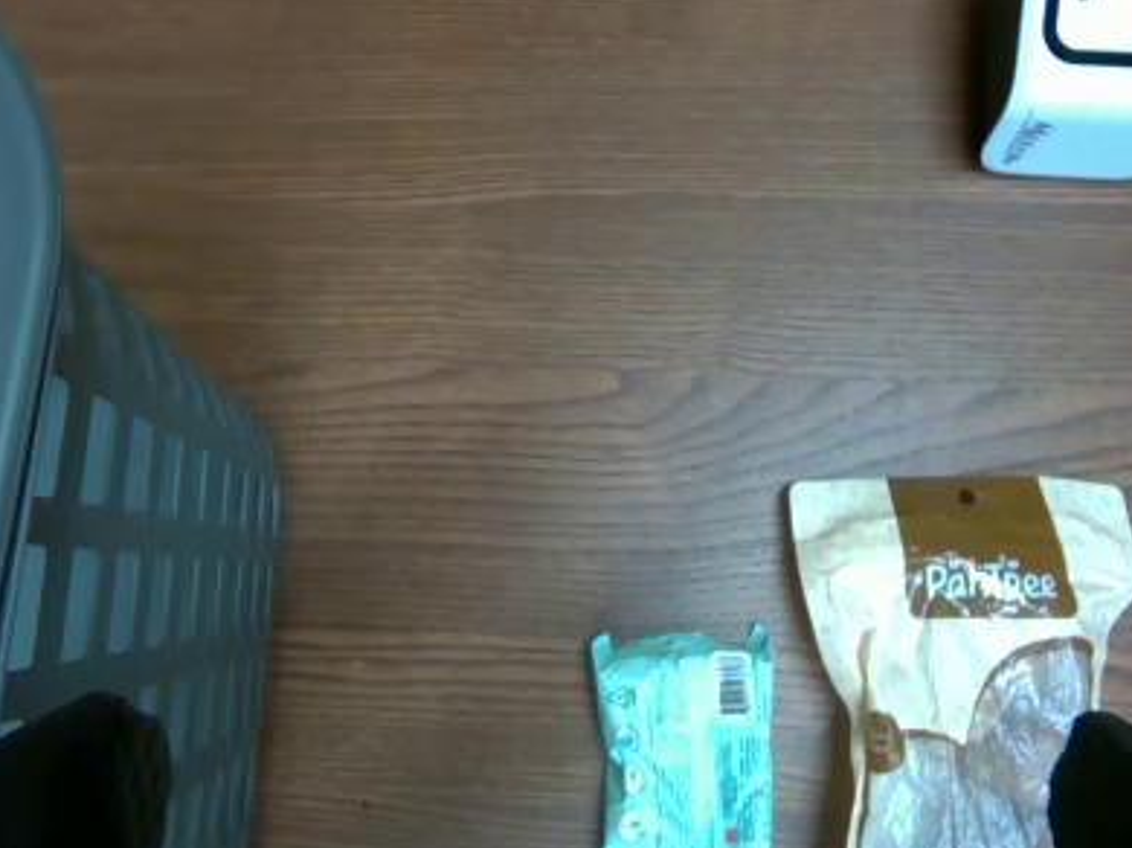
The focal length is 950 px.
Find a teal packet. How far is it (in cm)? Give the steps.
Pixel: (686, 686)
Edge pixels: (609, 791), (771, 781)
Size in the image = √((771 - 609)² + (791 - 781)²) = 162 px
True size ≈ 6.7 cm
Distance = focal length × true size / size in the image = 950 × 6.7 / 162 = 39.3 cm
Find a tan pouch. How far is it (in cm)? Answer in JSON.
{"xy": [968, 573], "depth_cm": 39.1}
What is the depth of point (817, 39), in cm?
47.1
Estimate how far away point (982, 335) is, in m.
0.443
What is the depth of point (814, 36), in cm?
47.1
